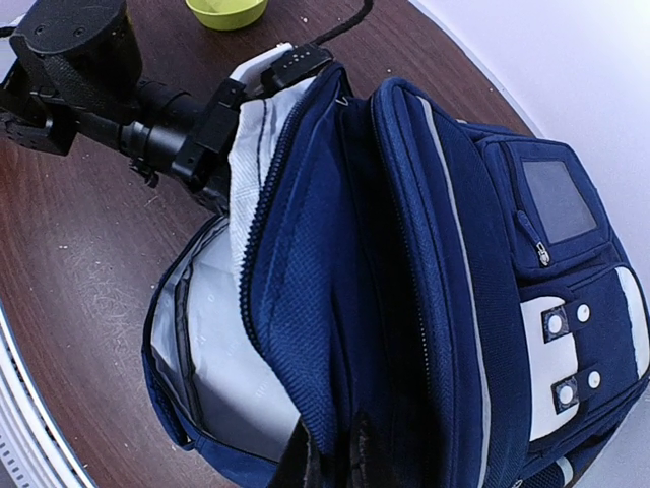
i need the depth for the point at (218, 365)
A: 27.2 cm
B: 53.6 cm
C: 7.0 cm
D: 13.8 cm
A
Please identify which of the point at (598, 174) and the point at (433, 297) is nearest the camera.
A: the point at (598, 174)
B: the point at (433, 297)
B
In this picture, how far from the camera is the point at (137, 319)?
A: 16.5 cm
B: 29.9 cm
B
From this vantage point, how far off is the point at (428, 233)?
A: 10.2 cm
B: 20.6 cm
A
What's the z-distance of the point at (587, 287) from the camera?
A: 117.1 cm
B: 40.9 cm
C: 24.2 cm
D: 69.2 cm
C
